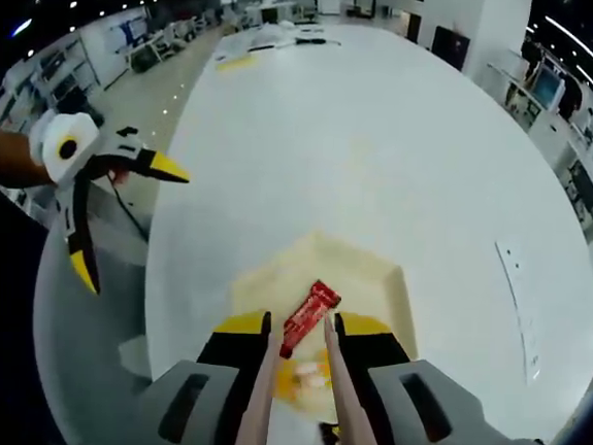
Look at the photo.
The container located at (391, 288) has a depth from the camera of 0.24 m.
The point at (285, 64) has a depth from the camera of 0.61 m.
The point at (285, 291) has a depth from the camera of 0.25 m.
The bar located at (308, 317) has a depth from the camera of 0.22 m.
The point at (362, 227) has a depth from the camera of 0.30 m.
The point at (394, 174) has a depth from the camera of 0.34 m.
